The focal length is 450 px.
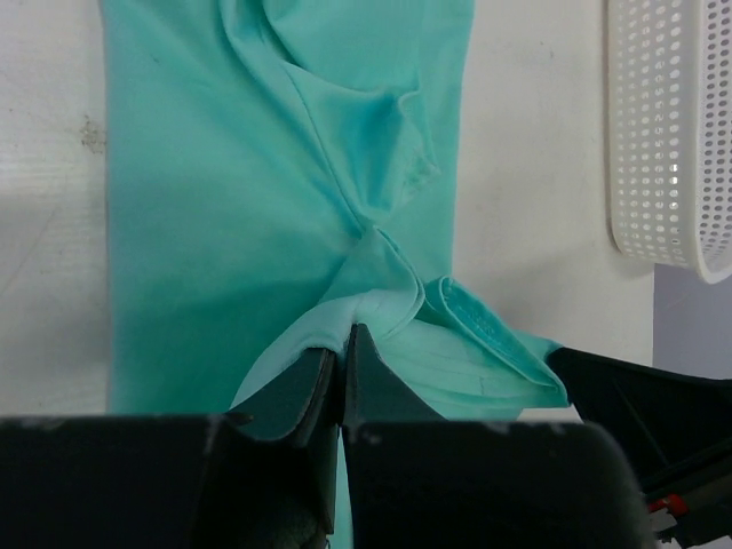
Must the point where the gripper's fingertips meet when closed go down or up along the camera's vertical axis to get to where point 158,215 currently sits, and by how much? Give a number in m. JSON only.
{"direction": "up", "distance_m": 0.045}

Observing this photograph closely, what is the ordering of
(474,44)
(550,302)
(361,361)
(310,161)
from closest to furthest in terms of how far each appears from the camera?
1. (361,361)
2. (310,161)
3. (474,44)
4. (550,302)

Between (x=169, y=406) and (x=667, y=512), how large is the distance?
0.709 feet

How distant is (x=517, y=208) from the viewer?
0.369 metres

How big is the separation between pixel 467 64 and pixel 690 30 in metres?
0.221

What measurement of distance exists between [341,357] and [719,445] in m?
0.176

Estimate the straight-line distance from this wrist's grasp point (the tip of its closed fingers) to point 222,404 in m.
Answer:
0.100

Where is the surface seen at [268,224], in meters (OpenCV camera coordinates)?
(-0.048, -0.027, 0.225)

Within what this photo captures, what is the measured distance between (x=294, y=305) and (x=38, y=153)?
12.6 cm

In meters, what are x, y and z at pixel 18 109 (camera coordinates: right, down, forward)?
(-0.125, -0.062, 0.161)

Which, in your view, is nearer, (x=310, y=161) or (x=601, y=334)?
(x=310, y=161)

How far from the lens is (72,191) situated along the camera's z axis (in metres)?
0.173

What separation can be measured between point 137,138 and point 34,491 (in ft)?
0.614

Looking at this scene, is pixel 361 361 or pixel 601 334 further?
pixel 601 334

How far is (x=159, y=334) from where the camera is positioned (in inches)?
7.73

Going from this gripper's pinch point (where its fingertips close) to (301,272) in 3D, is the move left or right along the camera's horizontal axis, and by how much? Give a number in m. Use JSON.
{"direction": "left", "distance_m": 0.028}

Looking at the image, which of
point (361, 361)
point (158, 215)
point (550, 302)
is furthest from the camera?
point (550, 302)

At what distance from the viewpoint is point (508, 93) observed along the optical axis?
1.148 ft

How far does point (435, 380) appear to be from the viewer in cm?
21.7

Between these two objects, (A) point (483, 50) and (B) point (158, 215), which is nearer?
(B) point (158, 215)

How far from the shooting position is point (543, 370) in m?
0.237

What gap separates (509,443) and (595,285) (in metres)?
0.501

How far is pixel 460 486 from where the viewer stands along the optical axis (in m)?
0.030

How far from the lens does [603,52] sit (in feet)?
1.474

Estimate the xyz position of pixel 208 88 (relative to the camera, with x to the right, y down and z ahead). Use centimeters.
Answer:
(-7.0, -8.7, 20.3)

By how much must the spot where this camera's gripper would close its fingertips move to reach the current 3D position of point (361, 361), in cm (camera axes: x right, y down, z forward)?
(0.5, 0.2, -4.5)

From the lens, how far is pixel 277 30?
20.9 cm
